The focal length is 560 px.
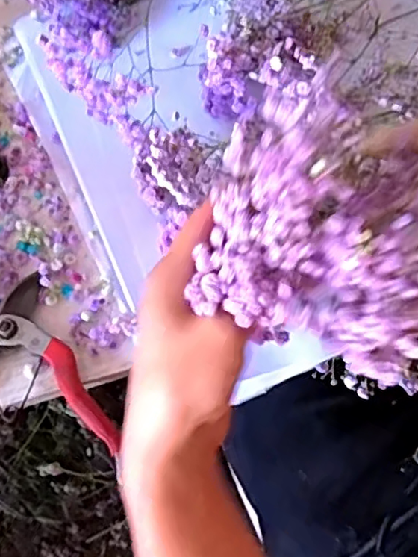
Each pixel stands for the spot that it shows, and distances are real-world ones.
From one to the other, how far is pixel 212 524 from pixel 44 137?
361 millimetres

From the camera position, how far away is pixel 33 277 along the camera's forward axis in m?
0.443

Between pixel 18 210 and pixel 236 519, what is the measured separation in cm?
30.9

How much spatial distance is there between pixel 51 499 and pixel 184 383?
55.9 cm

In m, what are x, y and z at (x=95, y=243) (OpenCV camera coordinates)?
(-0.095, -0.030, 0.463)

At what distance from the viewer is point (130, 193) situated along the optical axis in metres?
0.483

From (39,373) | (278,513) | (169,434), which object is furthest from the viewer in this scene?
(278,513)

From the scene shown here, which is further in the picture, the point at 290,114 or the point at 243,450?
the point at 243,450

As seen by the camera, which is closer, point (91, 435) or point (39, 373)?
point (39, 373)

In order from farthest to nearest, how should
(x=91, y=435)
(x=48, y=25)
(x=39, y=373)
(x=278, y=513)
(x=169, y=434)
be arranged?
(x=91, y=435)
(x=48, y=25)
(x=278, y=513)
(x=39, y=373)
(x=169, y=434)

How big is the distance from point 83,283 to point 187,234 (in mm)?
166

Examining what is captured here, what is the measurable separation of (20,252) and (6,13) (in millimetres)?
312

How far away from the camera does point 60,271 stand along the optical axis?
1.462ft

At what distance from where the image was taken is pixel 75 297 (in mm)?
443

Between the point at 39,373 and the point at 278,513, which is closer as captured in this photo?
the point at 39,373

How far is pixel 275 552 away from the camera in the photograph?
470 millimetres

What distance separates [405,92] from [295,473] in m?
0.345

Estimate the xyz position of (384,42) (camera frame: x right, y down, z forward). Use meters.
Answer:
(0.171, -0.232, 0.535)

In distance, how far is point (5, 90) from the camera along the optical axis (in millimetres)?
530

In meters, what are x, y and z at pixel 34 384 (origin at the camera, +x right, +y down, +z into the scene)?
(-0.129, 0.078, 0.415)

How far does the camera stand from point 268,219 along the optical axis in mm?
288

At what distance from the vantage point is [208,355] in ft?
0.907

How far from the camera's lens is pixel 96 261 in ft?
1.502
